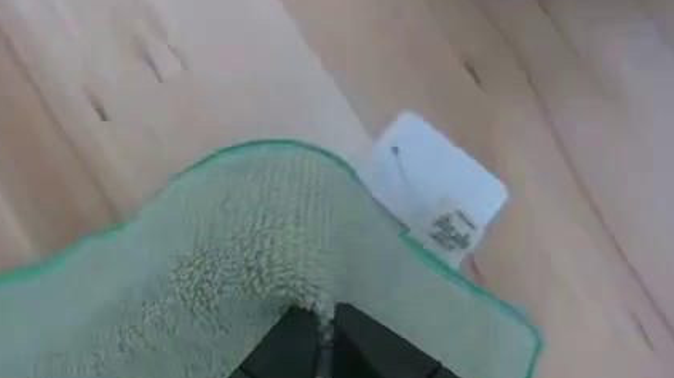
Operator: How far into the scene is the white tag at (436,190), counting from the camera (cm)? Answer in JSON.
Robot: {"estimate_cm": 19}
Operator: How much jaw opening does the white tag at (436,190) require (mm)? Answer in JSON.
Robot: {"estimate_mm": 35}
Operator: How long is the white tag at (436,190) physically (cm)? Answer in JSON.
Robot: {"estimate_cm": 5}
